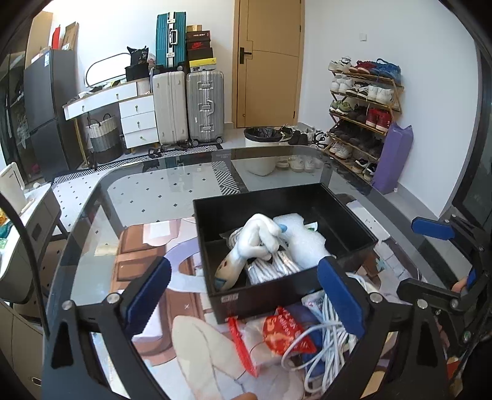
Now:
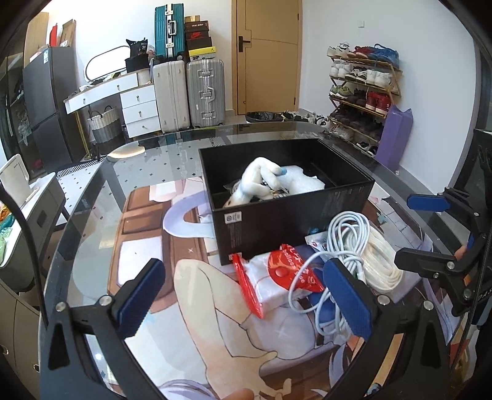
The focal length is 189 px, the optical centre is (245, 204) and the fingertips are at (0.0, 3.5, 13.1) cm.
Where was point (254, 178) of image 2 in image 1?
[252, 240]
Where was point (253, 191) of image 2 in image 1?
[250, 254]
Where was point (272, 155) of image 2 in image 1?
[271, 202]
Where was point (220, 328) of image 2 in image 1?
[217, 383]
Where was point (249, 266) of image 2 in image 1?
[245, 332]
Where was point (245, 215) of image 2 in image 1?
[242, 296]
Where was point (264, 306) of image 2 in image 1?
[258, 368]
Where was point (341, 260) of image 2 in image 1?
[334, 331]
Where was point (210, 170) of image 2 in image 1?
[204, 220]
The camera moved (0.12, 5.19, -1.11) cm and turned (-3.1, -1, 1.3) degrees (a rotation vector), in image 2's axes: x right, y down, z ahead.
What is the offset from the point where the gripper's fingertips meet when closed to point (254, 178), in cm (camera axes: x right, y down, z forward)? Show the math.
Same point in image 1: (252, 240)
Lens distortion: small
With the camera's turn undone = (252, 240) rotated by (3.1, 1, -1.3) degrees = (256, 229)
Shift in y = 229 - 178 = 51 px
Pixels from centre = 229 - 204 = 25 px
Depth = (focal length × move down - pixels from centre × move ahead) / shift = (189 × 5.19 - 25 × (-1.11)) / 51 = (980.91 - (-27.75)) / 51 = 1008.66 / 51 = 19.8 cm
Right of the camera = (x - centre x) × depth / focal length = (254 - 245) × 19.8 / 189 = 0.9 cm
Down from the camera = (y - centre y) × depth / focal length = (178 - 204) × 19.8 / 189 = -2.7 cm
From the fingertips = (right, down, depth) - fingertips = (0.9, -2.7, 19.8) - (0.0, 3.5, 13.1) = (0.9, -6.2, 6.7) cm
Would the fingertips close on that exact spot? no
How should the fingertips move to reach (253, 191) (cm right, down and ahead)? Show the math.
Same point in image 1: (250, 254)
Lens distortion: small
With the camera's turn undone = (250, 254) rotated by (3.1, 1, -1.3) degrees = (254, 243)
Shift in y = 243 - 191 = 52 px
Pixels from centre = 243 - 204 = 39 px
Depth = (focal length × move down - pixels from centre × move ahead) / shift = (189 × 5.19 - 39 × (-1.11)) / 52 = (980.91 - (-43.29)) / 52 = 1024.2 / 52 = 19.7 cm
Right of the camera = (x - centre x) × depth / focal length = (253 - 245) × 19.7 / 189 = 0.8 cm
Down from the camera = (y - centre y) × depth / focal length = (191 - 204) × 19.7 / 189 = -1.4 cm
From the fingertips = (right, down, depth) - fingertips = (0.8, -1.4, 19.7) - (0.0, 3.5, 13.1) = (0.8, -4.9, 6.6) cm
Would the fingertips close on that exact spot? no
